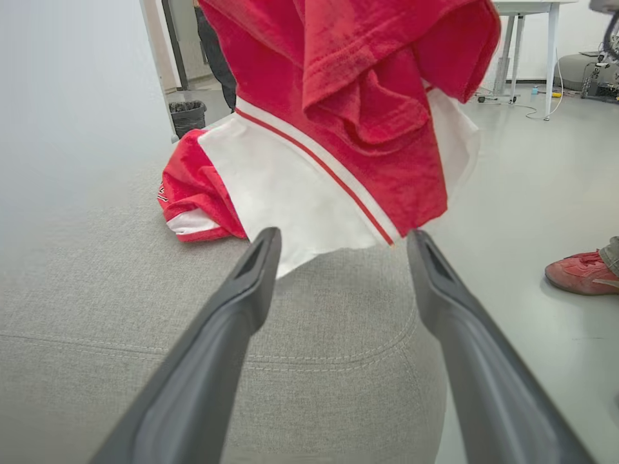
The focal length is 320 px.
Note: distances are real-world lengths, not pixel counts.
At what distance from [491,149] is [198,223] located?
1619mm

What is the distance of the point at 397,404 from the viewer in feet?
0.808

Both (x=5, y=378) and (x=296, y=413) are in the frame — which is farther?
(x=5, y=378)

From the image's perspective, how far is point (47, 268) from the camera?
1.089ft

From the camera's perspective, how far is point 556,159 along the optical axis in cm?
136.2

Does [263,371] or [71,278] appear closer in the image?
[263,371]

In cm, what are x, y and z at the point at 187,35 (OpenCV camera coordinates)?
(-142.5, -231.8, 371.9)

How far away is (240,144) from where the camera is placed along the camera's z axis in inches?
9.42

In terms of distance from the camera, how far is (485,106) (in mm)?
2301

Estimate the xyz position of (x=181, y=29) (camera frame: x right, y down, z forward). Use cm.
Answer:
(-145.7, -230.9, 360.7)

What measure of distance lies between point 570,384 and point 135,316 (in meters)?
0.681

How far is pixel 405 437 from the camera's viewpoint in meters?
0.253

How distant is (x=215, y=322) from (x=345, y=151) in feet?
0.532

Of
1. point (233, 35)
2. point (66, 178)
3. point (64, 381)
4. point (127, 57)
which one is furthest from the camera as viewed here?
point (127, 57)

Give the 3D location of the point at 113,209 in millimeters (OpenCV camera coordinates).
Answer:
(-243, -28, 411)

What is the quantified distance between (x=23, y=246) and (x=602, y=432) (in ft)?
2.741

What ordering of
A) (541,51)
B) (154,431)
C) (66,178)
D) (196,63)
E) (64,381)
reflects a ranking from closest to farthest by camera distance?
(154,431) < (64,381) < (66,178) < (541,51) < (196,63)

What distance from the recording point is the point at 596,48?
2.322 metres

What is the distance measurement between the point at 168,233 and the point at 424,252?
1.066ft

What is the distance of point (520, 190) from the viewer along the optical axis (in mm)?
1138

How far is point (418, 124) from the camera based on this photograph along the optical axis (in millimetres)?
186

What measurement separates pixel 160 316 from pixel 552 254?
37.47 inches
